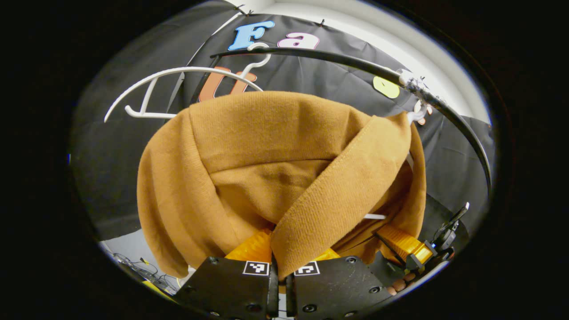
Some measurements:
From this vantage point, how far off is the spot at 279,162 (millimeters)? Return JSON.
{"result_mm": 98}

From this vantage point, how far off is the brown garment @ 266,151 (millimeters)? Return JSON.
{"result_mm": 94}

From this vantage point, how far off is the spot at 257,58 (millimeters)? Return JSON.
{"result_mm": 515}

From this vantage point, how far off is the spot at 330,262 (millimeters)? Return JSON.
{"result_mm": 61}

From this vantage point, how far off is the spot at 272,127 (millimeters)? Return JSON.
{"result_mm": 88}

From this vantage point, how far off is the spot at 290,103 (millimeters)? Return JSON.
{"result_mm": 82}

